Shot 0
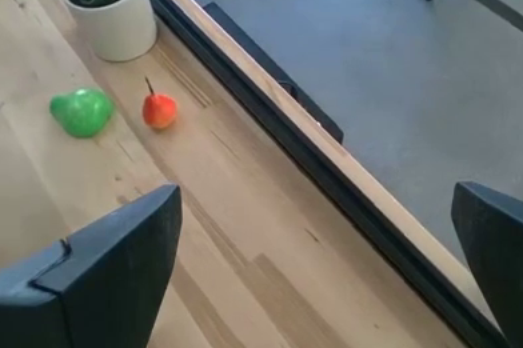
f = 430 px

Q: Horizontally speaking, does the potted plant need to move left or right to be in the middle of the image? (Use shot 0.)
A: right
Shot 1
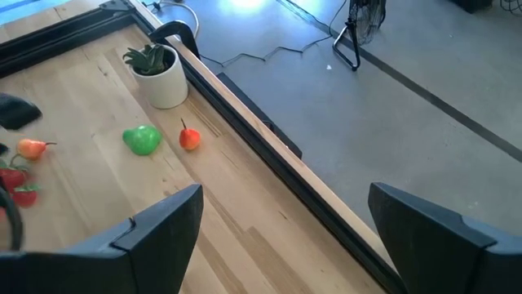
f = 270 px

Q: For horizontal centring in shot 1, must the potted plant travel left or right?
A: right
